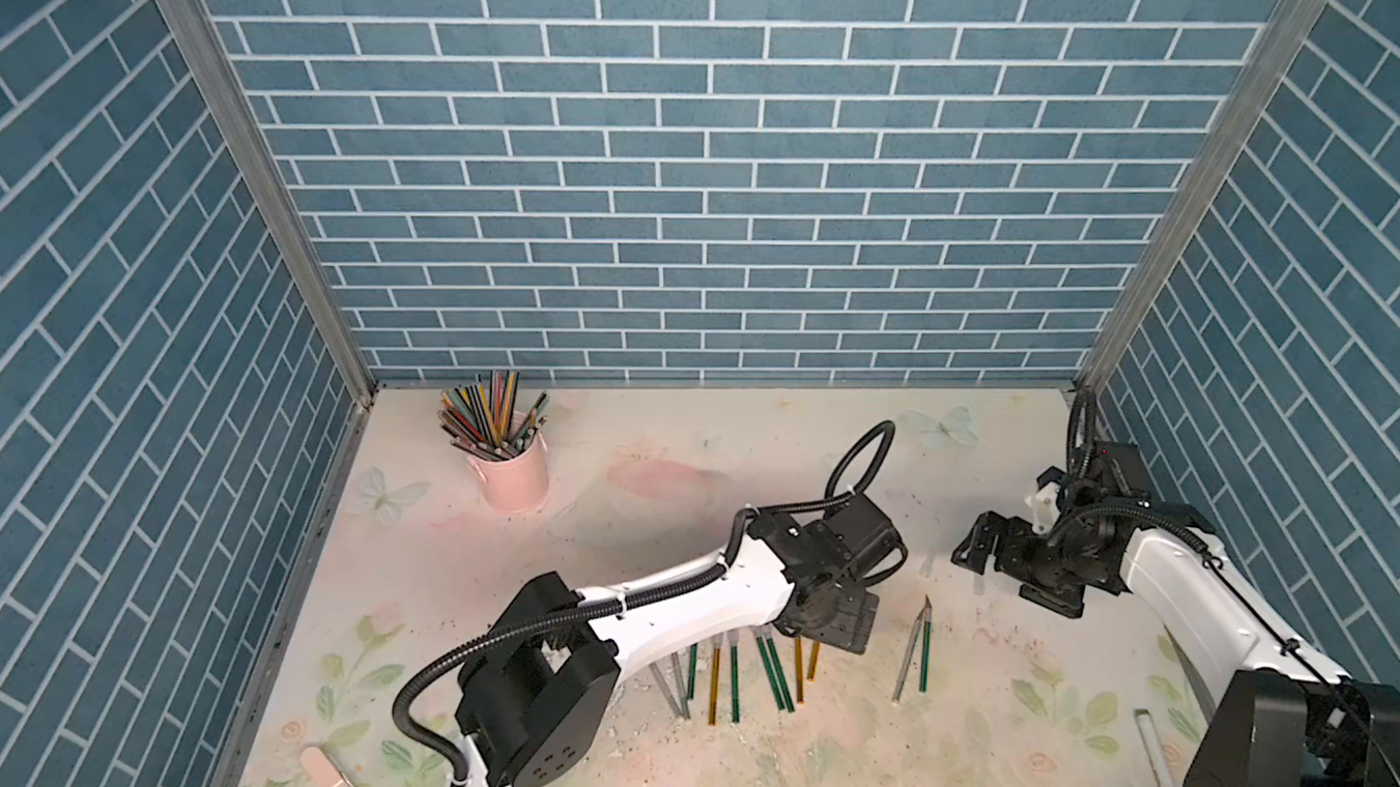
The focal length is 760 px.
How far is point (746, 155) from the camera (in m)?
0.97
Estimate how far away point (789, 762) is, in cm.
86.0
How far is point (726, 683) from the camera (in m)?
0.92
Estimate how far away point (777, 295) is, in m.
1.14
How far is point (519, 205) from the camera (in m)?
1.02
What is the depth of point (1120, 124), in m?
0.95
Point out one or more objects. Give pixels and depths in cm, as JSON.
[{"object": "silver carving knife capped", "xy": [901, 681], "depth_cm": 91.9}, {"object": "pink metal pencil cup", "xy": [518, 483], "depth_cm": 102.4}, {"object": "pink eraser", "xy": [333, 784], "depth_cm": 81.5}, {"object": "coloured pencils bundle", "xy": [480, 414], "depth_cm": 100.0}]
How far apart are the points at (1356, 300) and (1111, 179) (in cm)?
33.6
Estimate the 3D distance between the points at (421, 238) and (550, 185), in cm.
20.6
